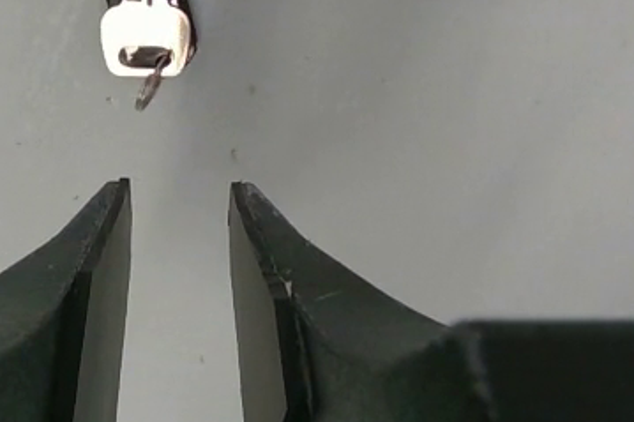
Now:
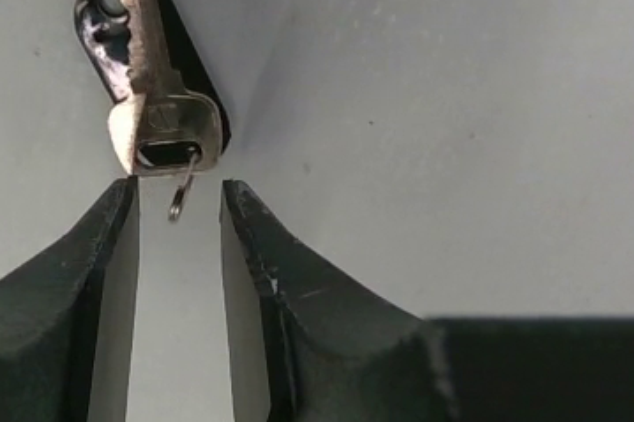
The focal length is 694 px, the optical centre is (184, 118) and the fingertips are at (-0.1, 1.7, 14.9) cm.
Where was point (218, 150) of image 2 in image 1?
[184, 60]
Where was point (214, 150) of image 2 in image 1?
[181, 59]
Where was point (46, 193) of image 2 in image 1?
[37, 82]
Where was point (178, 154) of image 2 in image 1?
[151, 58]
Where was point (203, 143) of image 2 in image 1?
[173, 52]
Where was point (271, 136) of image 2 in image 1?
[229, 57]
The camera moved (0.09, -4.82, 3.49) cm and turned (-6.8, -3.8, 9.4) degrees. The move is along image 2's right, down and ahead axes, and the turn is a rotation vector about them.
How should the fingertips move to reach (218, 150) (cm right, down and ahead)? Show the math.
Same point in image 1: (184, 60)
Lens distortion: small
Without the rotation = (184, 60) rotated by (6.8, 3.8, -9.4) degrees = (214, -27)
Parallax in y = -27 − 150 = -177 px
Pixels from centre = -27 − 118 = -145 px
Depth = (focal length × move down − pixels from centre × move ahead) ÷ parallax = (694 × (-4.82) − (-145) × 3.49) ÷ (-177) = (-3345.08 − (-506.05)) ÷ (-177) = -2839.03 ÷ (-177) = 16.0 cm
Right of the camera = (x − centre x) × depth ÷ focal length = (218 − 184) × 16.0 ÷ 694 = 0.8 cm
Down from the camera = (y − centre y) × depth ÷ focal length = (150 − 118) × 16.0 ÷ 694 = 0.7 cm
Offset = (right, down, depth) − fingertips = (0.8, 0.7, 16.0) − (-0.1, 1.7, 14.9) = (0.9, -1.0, 1.1) cm
Would closing now pinch that exact spot? maybe
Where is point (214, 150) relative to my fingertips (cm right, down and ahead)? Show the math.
Same point in image 1: (181, 59)
Lens distortion: small
Without the rotation = (181, 59) rotated by (6.8, 3.8, -9.4) degrees = (211, -28)
Parallax in y = -28 − 150 = -178 px
Pixels from centre = -28 − 118 = -146 px
Depth = (focal length × move down − pixels from centre × move ahead) ÷ parallax = (694 × (-4.82) − (-146) × 3.49) ÷ (-178) = (-3345.08 − (-509.54)) ÷ (-178) = -2835.54 ÷ (-178) = 15.9 cm
Right of the camera = (x − centre x) × depth ÷ focal length = (214 − 184) × 15.9 ÷ 694 = 0.7 cm
Down from the camera = (y − centre y) × depth ÷ focal length = (150 − 118) × 15.9 ÷ 694 = 0.7 cm
Offset = (right, down, depth) − fingertips = (0.7, 0.7, 15.9) − (-0.1, 1.7, 14.9) = (0.8, -1.0, 1.0) cm
Would closing now pinch that exact spot? maybe
